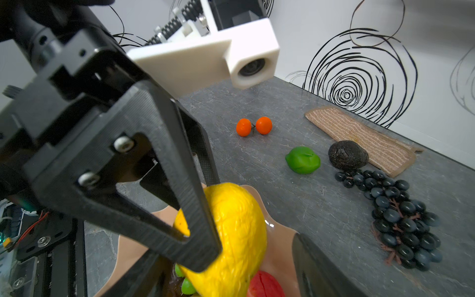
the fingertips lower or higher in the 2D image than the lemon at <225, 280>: Higher.
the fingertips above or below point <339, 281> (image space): Above.
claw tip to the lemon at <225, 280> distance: 2.1 centimeters.
